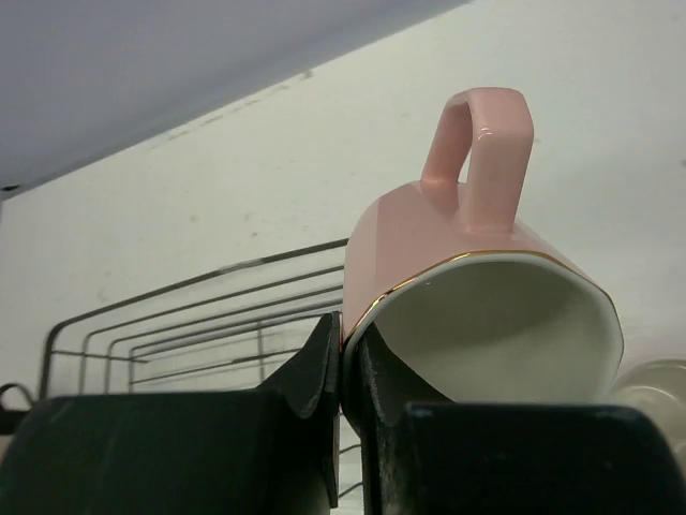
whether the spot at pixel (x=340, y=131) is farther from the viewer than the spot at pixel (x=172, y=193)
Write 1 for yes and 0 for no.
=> 0
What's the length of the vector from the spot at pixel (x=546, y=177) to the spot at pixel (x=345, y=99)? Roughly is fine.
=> 243 millimetres.
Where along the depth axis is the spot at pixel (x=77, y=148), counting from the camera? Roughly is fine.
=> 677 millimetres.
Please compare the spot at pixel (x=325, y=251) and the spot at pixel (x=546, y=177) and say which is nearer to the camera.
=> The spot at pixel (x=546, y=177).
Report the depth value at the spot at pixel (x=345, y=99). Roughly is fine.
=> 489 millimetres.
